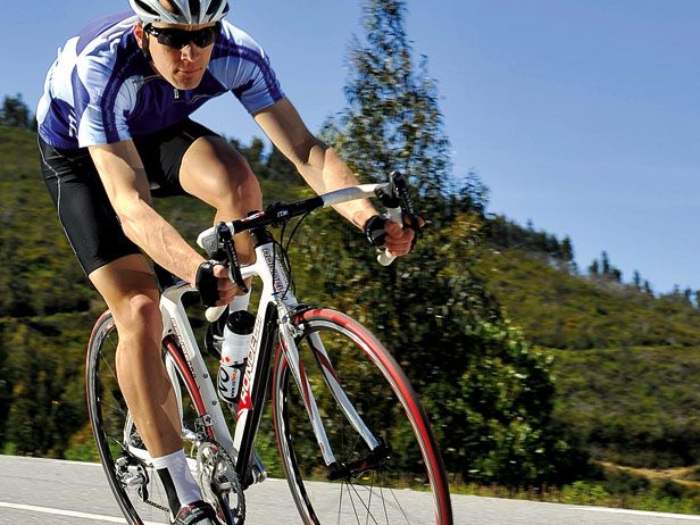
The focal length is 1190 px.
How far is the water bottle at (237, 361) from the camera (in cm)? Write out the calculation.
Edge pixels: (243, 309), (224, 401)
True span ≈ 33.0 cm
Span in the image = √((243 − 224)² + (401 − 309)²) = 94 px
Distance from the camera = focal length × true span / span in the image = 1190 × 33.0 / 94 = 417.8 cm
